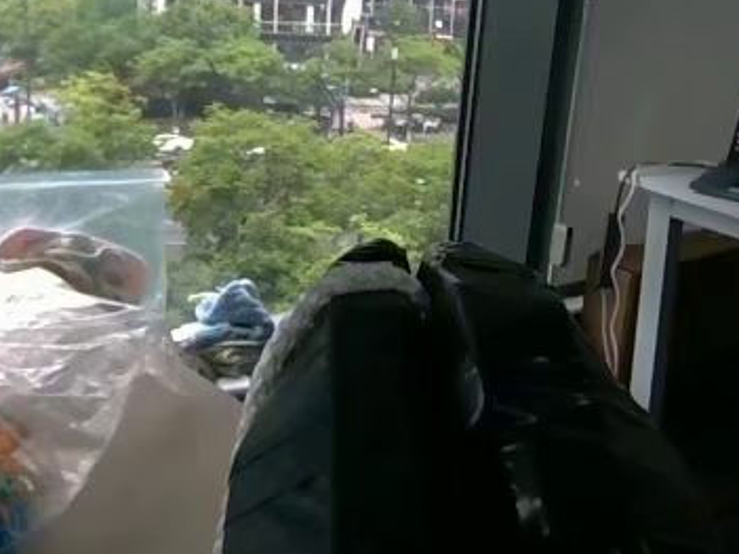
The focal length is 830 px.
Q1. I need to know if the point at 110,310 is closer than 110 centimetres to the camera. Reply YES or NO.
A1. YES

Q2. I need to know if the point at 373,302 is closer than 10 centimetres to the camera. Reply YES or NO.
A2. YES

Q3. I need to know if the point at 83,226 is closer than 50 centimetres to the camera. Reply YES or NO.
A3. NO

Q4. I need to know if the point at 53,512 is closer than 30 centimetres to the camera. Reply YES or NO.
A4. NO

